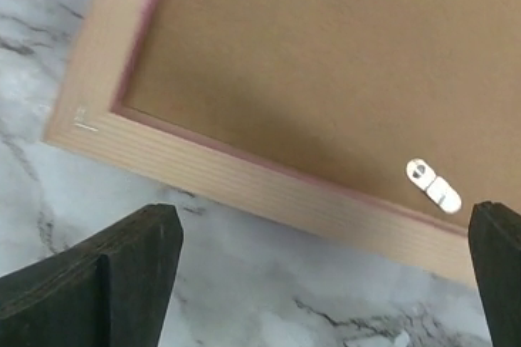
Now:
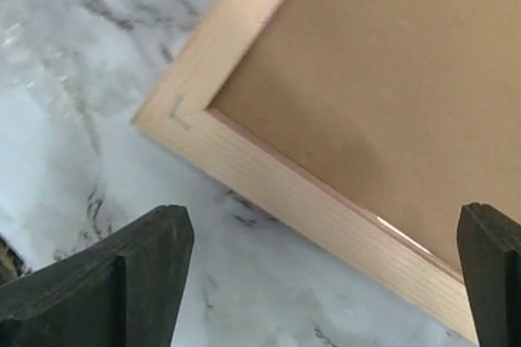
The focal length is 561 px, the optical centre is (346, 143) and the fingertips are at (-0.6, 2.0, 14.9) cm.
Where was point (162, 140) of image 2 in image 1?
[77, 149]
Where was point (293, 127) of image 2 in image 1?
[210, 107]
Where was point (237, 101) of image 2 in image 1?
[144, 95]
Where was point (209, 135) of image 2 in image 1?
[122, 135]
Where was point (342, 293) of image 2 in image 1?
[311, 261]
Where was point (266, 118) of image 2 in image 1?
[180, 106]
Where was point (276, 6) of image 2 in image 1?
out of view
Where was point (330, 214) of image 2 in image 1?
[280, 188]
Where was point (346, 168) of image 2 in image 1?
[281, 140]
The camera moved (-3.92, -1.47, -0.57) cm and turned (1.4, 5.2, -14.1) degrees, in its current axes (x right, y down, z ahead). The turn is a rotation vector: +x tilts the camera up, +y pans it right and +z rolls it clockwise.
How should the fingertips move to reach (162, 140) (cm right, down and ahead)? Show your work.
In image 1: (77, 149)
Lens distortion: small
Corrected for the turn = (77, 149) rotated by (-1.4, -5.2, 14.1) degrees = (18, 88)
Disparity in x = 18 - 162 = -144 px
Pixels from centre = 18 - 346 = -328 px
Depth = (focal length * move right - pixels from centre * move ahead) / disparity = (561 * (-3.92) - (-328) * (-0.57)) / (-144) = (-2199.12 - 186.96) / (-144) = -2386.08 / (-144) = 16.6 cm
Right of the camera = (x - centre x) * depth / focal length = (162 - 346) * 16.6 / 561 = -5.4 cm
Down from the camera = (y - centre y) * depth / focal length = (140 - 143) * 16.6 / 561 = -0.1 cm
Offset = (right, down, depth) - fingertips = (-5.4, -0.1, 16.6) - (-0.6, 2.0, 14.9) = (-4.8, -2.1, 1.7) cm
Between the fingers? no
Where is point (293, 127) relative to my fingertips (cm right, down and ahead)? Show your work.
In image 1: (210, 107)
Lens distortion: small
Corrected for the turn = (210, 107) rotated by (-1.4, -5.2, 14.1) degrees = (167, 81)
Disparity in x = 167 - 293 = -126 px
Pixels from centre = 167 - 346 = -179 px
Depth = (focal length * move right - pixels from centre * move ahead) / disparity = (561 * (-3.92) - (-179) * (-0.57)) / (-126) = (-2199.12 - 102.03) / (-126) = -2301.15 / (-126) = 18.3 cm
Right of the camera = (x - centre x) * depth / focal length = (293 - 346) * 18.3 / 561 = -1.7 cm
Down from the camera = (y - centre y) * depth / focal length = (127 - 143) * 18.3 / 561 = -0.5 cm
Offset = (right, down, depth) - fingertips = (-1.7, -0.5, 18.3) - (-0.6, 2.0, 14.9) = (-1.1, -2.5, 3.4) cm
Between the fingers? no
